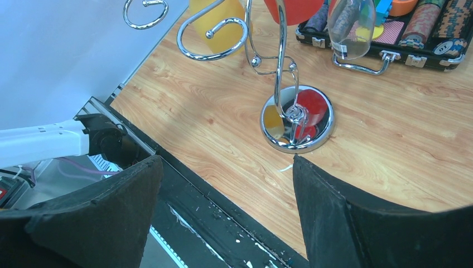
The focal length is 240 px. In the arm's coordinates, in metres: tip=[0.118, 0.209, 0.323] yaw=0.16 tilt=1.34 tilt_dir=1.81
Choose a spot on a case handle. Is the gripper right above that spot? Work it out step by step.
Case handle: at (390, 56)
Going straight down, the gripper lands at: (293, 216)
Gap right in the picture ≈ 0.208 m
Gap up in the picture ≈ 0.266 m
Picture right, in the arm's axes = (cos(yaw), sin(yaw)) = (cos(0.16), sin(0.16)) = (0.987, 0.159)
Picture up, in the arm's axes = (-sin(yaw), cos(yaw)) = (-0.159, 0.987)
Move = gap right × picture right + gap up × picture up = 0.208 × (0.987, 0.159) + 0.266 × (-0.159, 0.987) = (0.163, 0.296) m
Target = tip + move = (0.118, 0.209) + (0.163, 0.296) = (0.281, 0.505) m
Length of the move = √(0.163² + 0.296²) = 0.338 m
Lined up (within 0.02 m)? 0.338 ≥ 0.02, so no
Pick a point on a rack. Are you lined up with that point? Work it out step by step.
Rack: at (294, 140)
Going straight down, the gripper lands at: (293, 216)
Gap right in the picture ≈ 0.018 m
Gap up in the picture ≈ 0.133 m
Picture right, in the arm's axes = (cos(yaw), sin(yaw)) = (cos(0.16), sin(0.16)) = (0.987, 0.159)
Picture up, in the arm's axes = (-sin(yaw), cos(yaw)) = (-0.159, 0.987)
Move = gap right × picture right + gap up × picture up = 0.018 × (0.987, 0.159) + 0.133 × (-0.159, 0.987) = (-0.003, 0.134) m
Target = tip + move = (0.118, 0.209) + (-0.003, 0.134) = (0.115, 0.343) m
Length of the move = √((-0.003)² + 0.134²) = 0.134 m
Lined up (within 0.02 m)? 0.134 ≥ 0.02, so no
